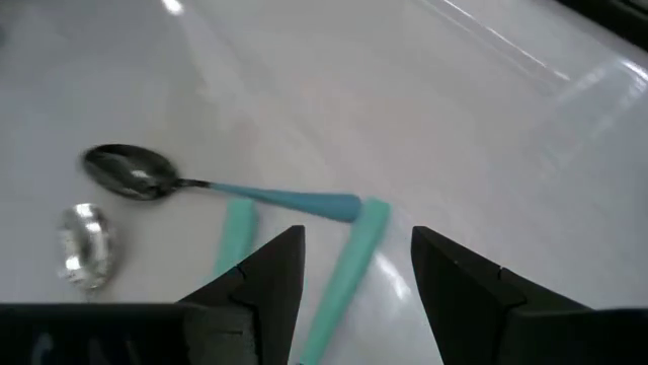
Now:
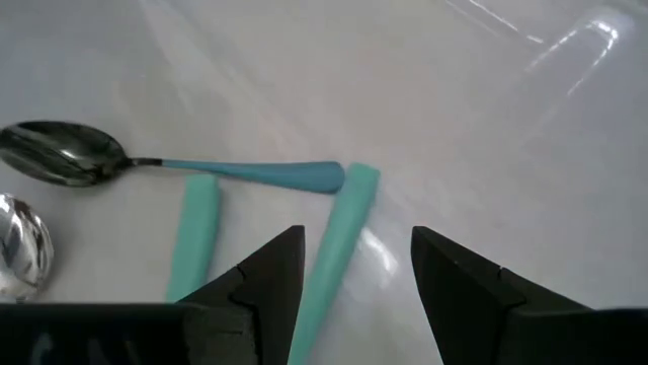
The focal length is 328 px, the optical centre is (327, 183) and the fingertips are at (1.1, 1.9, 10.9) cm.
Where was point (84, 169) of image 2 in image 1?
[149, 187]
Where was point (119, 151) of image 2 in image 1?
[174, 173]
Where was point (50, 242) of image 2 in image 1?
[117, 245]
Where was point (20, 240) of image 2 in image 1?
[96, 241]
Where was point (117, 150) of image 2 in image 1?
[173, 172]
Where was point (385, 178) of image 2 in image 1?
[396, 212]
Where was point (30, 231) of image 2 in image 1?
[104, 235]
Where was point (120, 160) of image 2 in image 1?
[175, 180]
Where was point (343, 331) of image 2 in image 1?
[353, 342]
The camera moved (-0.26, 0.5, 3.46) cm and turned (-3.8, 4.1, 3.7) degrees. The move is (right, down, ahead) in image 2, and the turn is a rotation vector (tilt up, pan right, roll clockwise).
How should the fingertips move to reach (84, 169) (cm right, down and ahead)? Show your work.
In image 1: (149, 187)
Lens distortion: small
Corrected for the turn = (149, 187) rotated by (3.8, -4.1, -3.7) degrees = (117, 178)
Parallax in x = 117 − 84 = 33 px
Pixels from centre = 117 − 327 = -210 px
Depth = (focal length × move right − pixels from centre × move ahead) / parallax = (328 × (-0.26) − (-210) × 3.46) / 33 = (-85.28 − (-726.6)) / 33 = 641.32 / 33 = 19.4 cm
Right of the camera ≈ -14.6 cm
Down from the camera ≈ -0.8 cm
Offset = (right, down, depth) − fingertips = (-14.6, -0.8, 19.4) − (1.1, 1.9, 10.9) = (-15.7, -2.7, 8.5) cm
Between the fingers? no
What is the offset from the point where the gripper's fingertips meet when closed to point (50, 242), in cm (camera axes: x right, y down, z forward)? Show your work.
In image 1: (117, 245)
Lens distortion: small
Corrected for the turn = (117, 245) rotated by (3.8, -4.1, -3.7) degrees = (89, 240)
Parallax in x = 89 − 50 = 39 px
Pixels from centre = 89 − 327 = -238 px
Depth = (focal length × move right − pixels from centre × move ahead) / parallax = (328 × (-0.26) − (-238) × 3.46) / 39 = (-85.28 − (-823.48)) / 39 = 738.2 / 39 = 18.9 cm
Right of the camera ≈ -16.3 cm
Down from the camera ≈ 3.5 cm
Offset = (right, down, depth) − fingertips = (-16.3, 3.5, 18.9) − (1.1, 1.9, 10.9) = (-17.4, 1.6, 8.0) cm
Between the fingers? no
